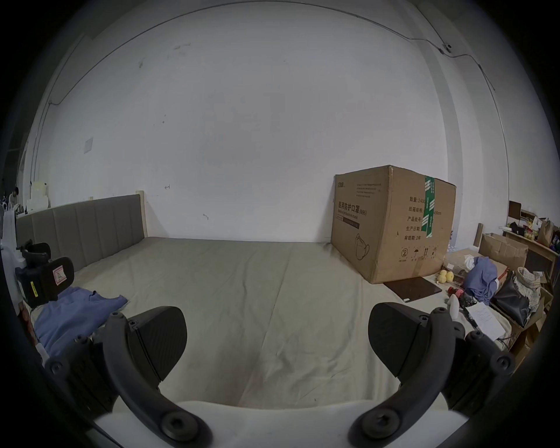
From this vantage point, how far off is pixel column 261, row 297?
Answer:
About 0.533 metres from the camera.
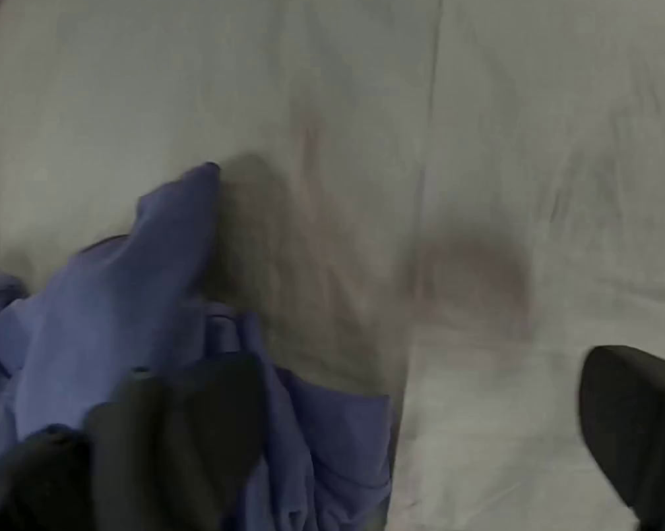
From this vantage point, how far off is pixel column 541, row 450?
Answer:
About 0.118 metres from the camera.
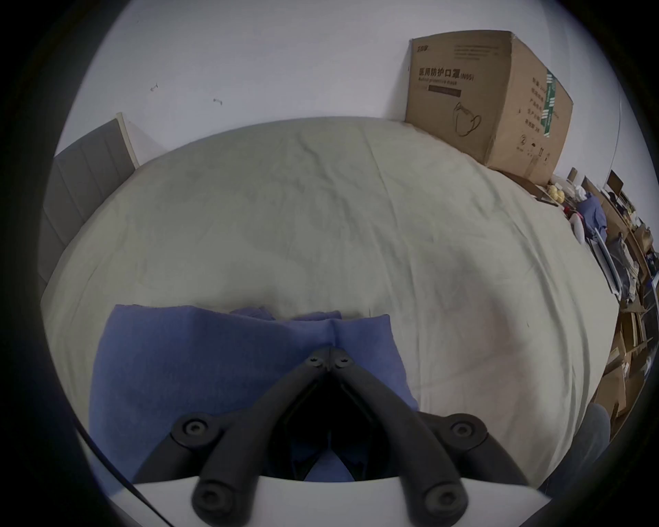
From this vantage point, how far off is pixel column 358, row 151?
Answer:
About 0.362 metres from the camera.
